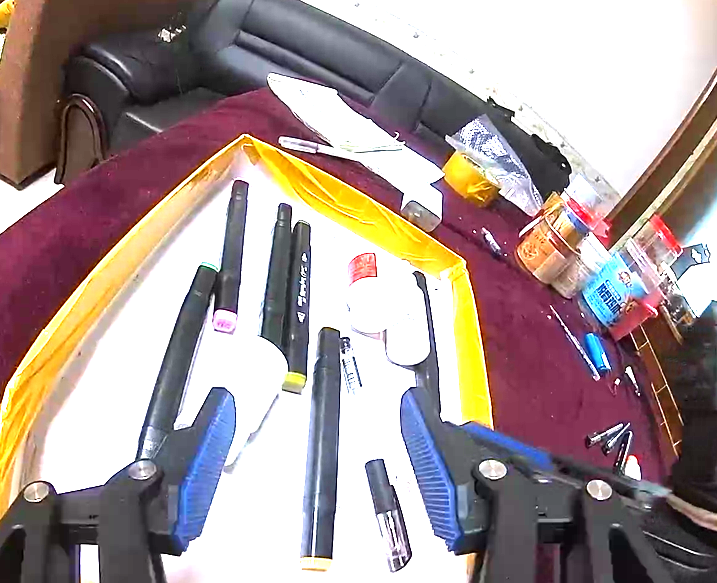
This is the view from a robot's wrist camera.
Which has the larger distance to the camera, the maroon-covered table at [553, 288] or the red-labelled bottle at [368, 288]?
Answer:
the maroon-covered table
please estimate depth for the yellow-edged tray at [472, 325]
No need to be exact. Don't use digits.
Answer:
twenty-nine centimetres
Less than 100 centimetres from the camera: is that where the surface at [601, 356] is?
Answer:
yes
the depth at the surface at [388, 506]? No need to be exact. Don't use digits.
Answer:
eighteen centimetres
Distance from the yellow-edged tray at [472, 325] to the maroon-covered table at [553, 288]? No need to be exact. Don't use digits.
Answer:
forty centimetres
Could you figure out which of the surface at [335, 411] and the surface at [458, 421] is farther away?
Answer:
the surface at [458, 421]
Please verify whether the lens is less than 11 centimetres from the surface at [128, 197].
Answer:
no
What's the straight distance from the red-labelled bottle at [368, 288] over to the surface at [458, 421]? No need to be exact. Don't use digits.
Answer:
eleven centimetres
